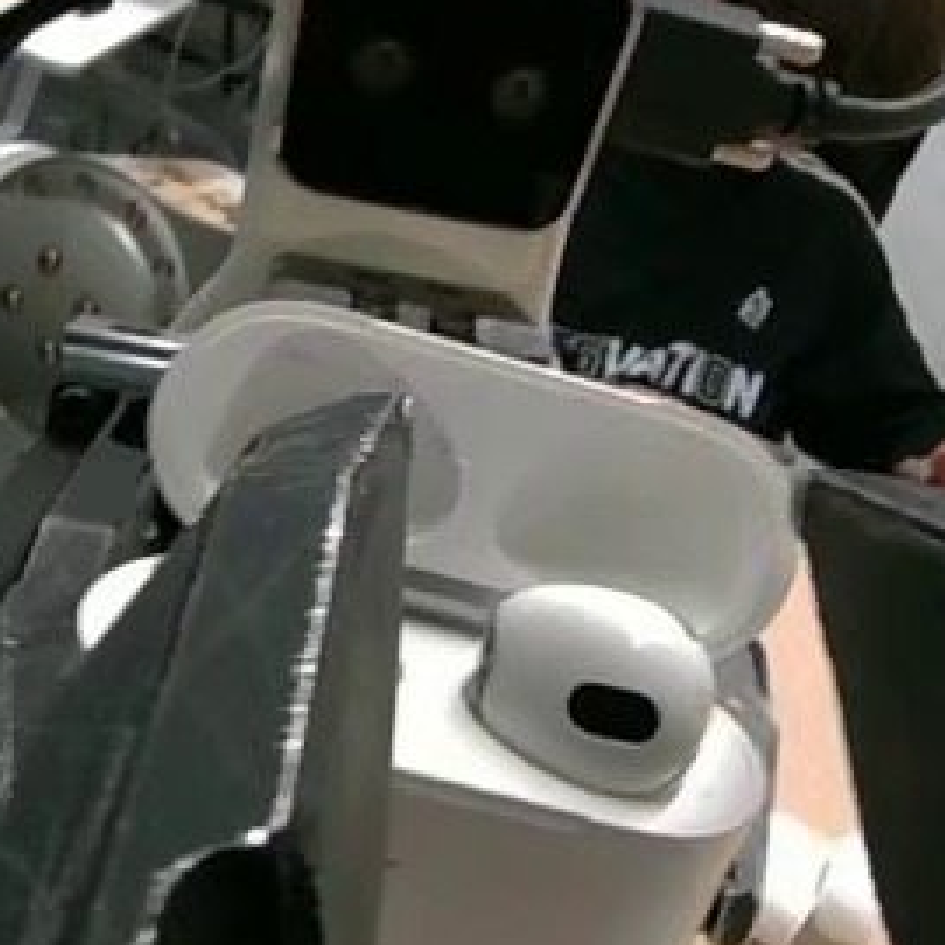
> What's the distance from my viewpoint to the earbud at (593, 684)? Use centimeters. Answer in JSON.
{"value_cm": 10.9}
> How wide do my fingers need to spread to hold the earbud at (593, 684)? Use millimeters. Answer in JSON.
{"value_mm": 18}
